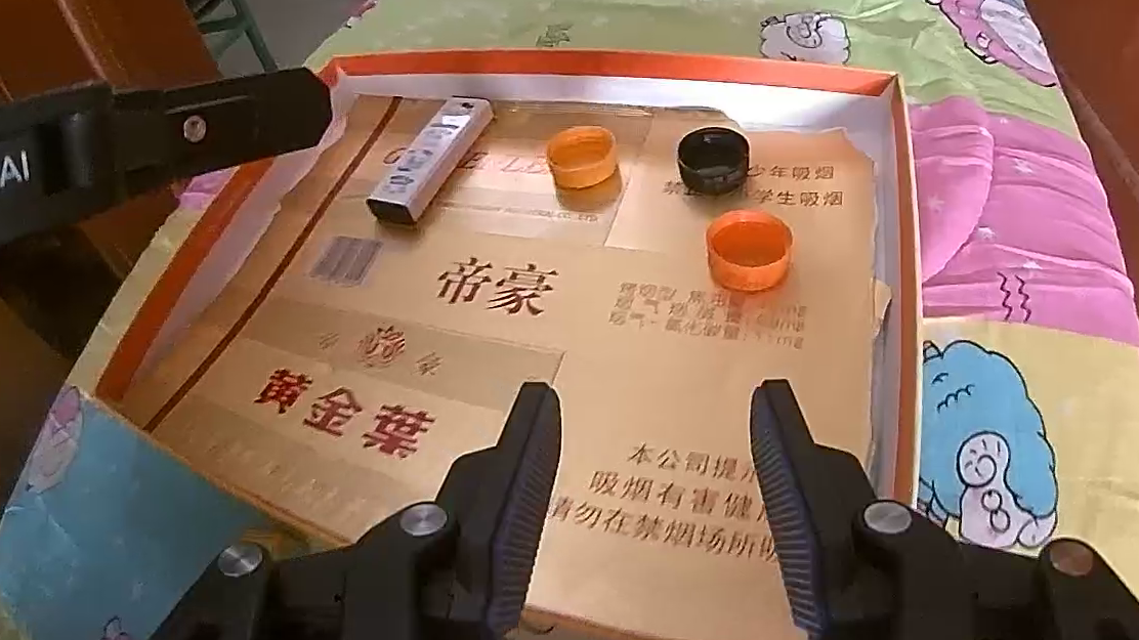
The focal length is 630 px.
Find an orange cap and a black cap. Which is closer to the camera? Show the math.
Orange cap: pixel (749, 244), depth ~ 22.9 cm
Black cap: pixel (715, 156), depth ~ 25.7 cm
Depths: 22.9 < 25.7
Closer to the camera: orange cap
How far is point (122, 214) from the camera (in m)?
0.28
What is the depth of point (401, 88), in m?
0.32
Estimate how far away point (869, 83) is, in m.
0.26
